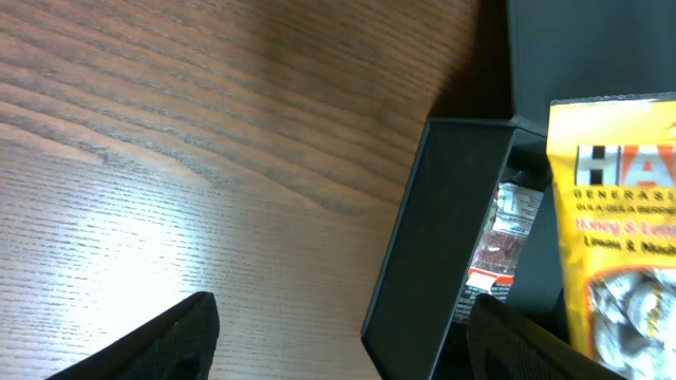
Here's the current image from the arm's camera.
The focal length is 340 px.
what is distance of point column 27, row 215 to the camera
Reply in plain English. From the lens, point column 27, row 215 is about 0.189 m away.
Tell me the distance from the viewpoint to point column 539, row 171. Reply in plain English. Looking through the camera, point column 539, row 171 is about 0.277 m away.
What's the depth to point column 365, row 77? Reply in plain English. The distance from the camera to point column 365, row 77 is 0.227 m.
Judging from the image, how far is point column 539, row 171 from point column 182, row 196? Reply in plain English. The vector from point column 539, row 171 to point column 182, row 196 has a length of 0.268 m.
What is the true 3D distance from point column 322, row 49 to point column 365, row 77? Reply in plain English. Straight-line distance, point column 322, row 49 to point column 365, row 77: 0.034 m.
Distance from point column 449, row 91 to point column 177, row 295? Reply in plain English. Taking depth into account, point column 177, row 295 and point column 449, row 91 are 0.234 m apart.
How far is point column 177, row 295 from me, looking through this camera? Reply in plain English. The camera sees point column 177, row 295 at a depth of 0.225 m.
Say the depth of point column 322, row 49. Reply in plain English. The depth of point column 322, row 49 is 0.214 m.
